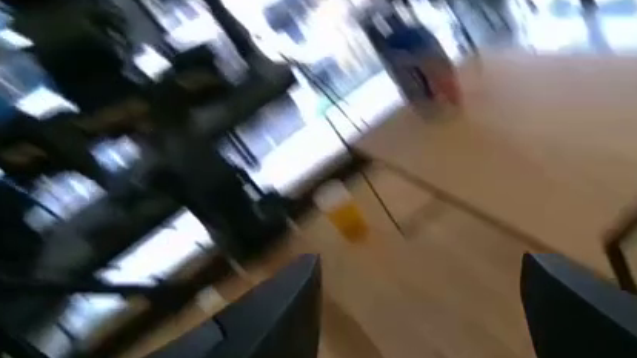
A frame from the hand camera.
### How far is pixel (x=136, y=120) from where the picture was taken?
The distance from the camera to pixel (x=136, y=120) comes out to 44.0 centimeters.

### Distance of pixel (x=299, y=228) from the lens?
Pixel (x=299, y=228) has a depth from the camera of 79.1 centimeters.

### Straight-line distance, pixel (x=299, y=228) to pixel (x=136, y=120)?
Pixel (x=299, y=228) and pixel (x=136, y=120) sit about 39.3 centimeters from each other.

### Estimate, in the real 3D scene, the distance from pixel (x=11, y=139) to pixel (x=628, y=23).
The 3D distance between pixel (x=11, y=139) and pixel (x=628, y=23) comes to 282.0 centimeters.

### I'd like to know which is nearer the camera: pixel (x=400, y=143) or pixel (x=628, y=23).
Checking pixel (x=400, y=143) against pixel (x=628, y=23), the one with less depth is pixel (x=400, y=143).

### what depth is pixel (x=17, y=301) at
The depth of pixel (x=17, y=301) is 77.8 centimeters.

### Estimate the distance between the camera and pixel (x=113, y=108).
The z-distance from the camera to pixel (x=113, y=108) is 41.9 centimeters.

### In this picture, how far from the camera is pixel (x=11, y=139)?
The depth at pixel (x=11, y=139) is 40.9 centimeters.

